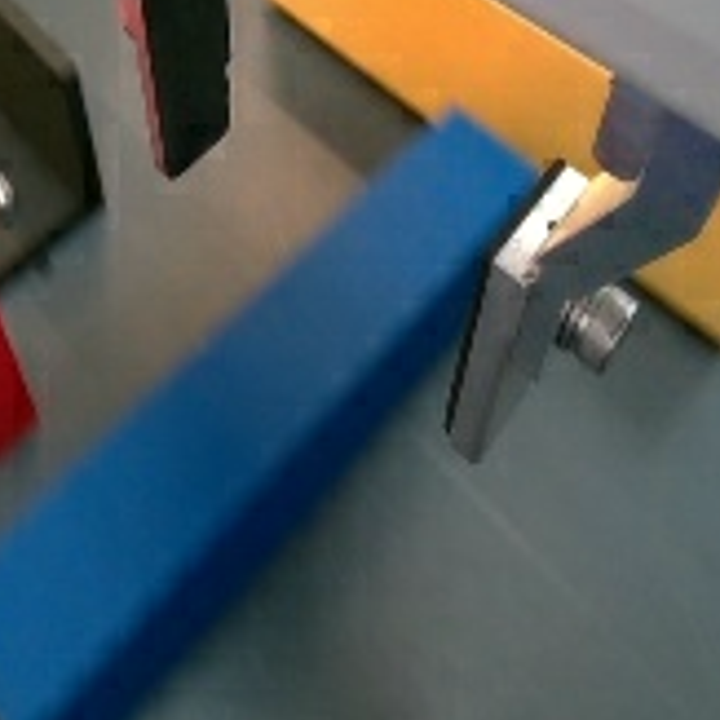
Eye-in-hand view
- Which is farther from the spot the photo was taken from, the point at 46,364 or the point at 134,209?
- the point at 134,209
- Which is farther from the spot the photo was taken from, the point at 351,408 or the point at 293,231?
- the point at 293,231
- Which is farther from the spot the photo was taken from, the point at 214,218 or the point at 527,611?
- the point at 214,218
